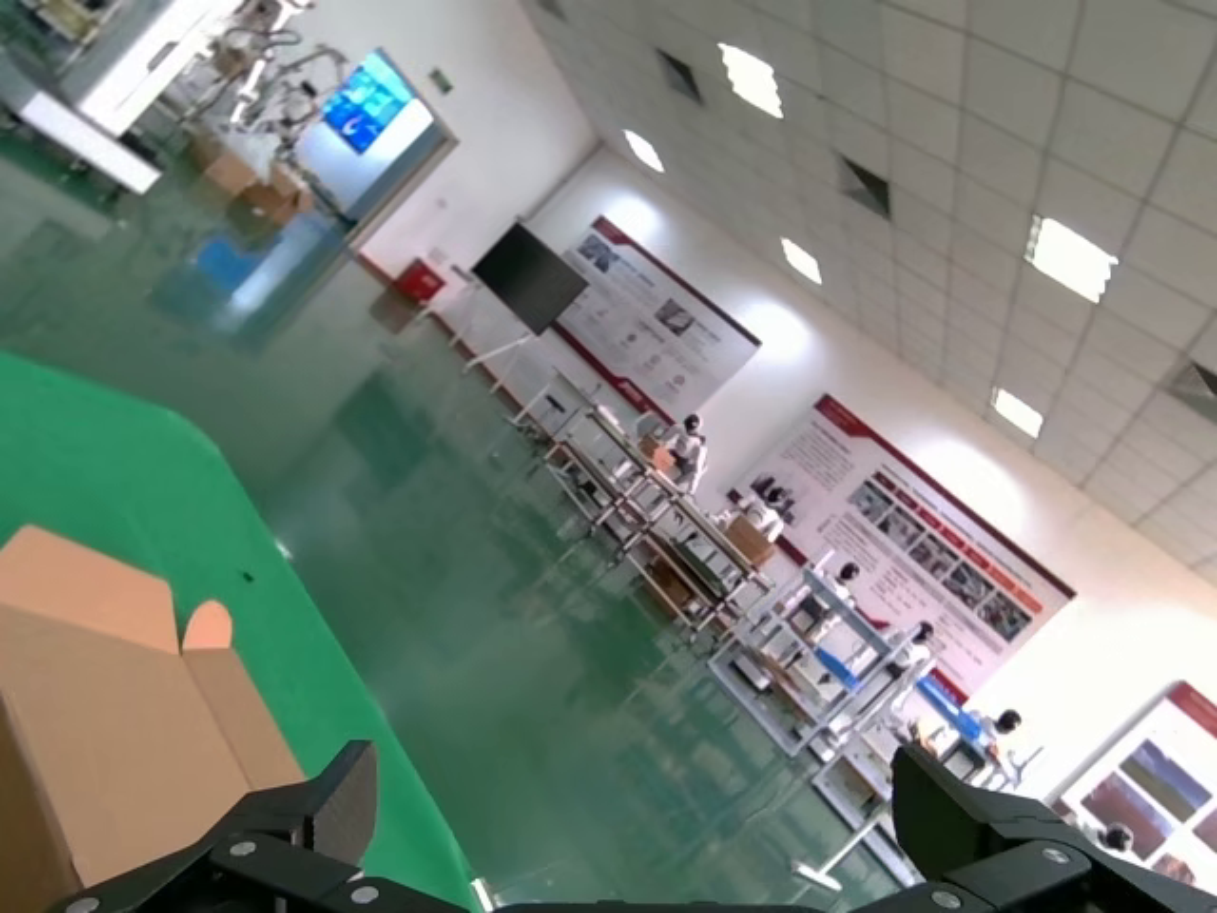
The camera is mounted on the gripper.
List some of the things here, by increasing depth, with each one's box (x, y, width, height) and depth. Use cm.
1. brown cardboard box: [0, 527, 302, 386]; 43.1 cm
2. white wall poster: [1055, 683, 162, 209]; 519.4 cm
3. white wall poster: [738, 396, 336, 306]; 619.6 cm
4. brown cardboard box: [190, 133, 67, 65]; 620.8 cm
5. brown cardboard box: [726, 515, 50, 52]; 637.5 cm
6. brown cardboard box: [643, 561, 51, 53]; 638.2 cm
7. brown cardboard box: [639, 436, 36, 36]; 642.3 cm
8. brown cardboard box: [241, 164, 73, 62]; 685.1 cm
9. black display screen: [472, 224, 116, 111]; 734.2 cm
10. white wall poster: [555, 217, 206, 203]; 734.3 cm
11. blue lit screen: [323, 51, 92, 103]; 755.0 cm
12. red box: [394, 259, 51, 45]; 773.8 cm

